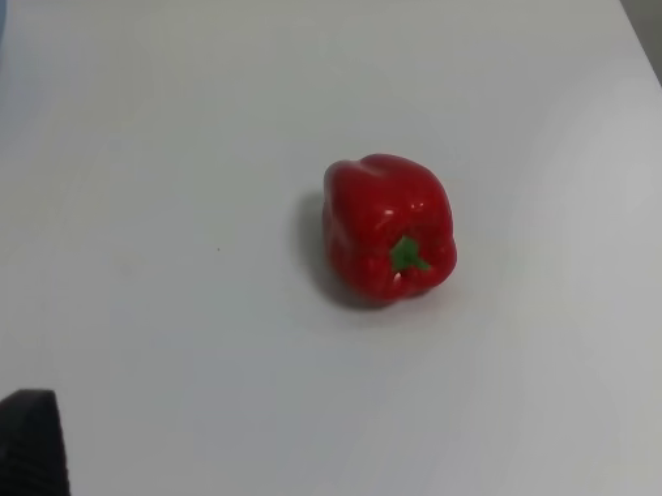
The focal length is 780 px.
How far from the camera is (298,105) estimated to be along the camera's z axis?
557 millimetres

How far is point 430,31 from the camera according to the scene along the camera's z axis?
0.612m

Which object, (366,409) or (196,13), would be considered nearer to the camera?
(366,409)

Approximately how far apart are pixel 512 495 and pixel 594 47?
0.369 m

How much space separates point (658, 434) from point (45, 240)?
0.358m

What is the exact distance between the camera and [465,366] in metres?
0.425

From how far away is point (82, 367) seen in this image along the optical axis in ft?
1.386

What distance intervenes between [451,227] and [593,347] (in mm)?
102

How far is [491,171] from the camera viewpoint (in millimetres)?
519

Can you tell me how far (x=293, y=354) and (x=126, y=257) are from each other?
0.119 meters

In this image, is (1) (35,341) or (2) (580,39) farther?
(2) (580,39)

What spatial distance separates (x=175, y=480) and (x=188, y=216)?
17.0 centimetres

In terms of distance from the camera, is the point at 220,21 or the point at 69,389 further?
the point at 220,21

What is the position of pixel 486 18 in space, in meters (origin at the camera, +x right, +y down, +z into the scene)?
(0.123, -0.182, 0.623)

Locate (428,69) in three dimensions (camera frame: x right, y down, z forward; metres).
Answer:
(0.073, -0.132, 0.584)

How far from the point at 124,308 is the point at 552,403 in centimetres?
23.9

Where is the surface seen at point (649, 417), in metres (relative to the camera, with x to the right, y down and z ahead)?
(0.164, 0.087, 0.402)

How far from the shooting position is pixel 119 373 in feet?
1.380

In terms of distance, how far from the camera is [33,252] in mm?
470

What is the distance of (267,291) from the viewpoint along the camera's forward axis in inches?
17.94

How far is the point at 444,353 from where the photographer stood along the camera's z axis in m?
0.430
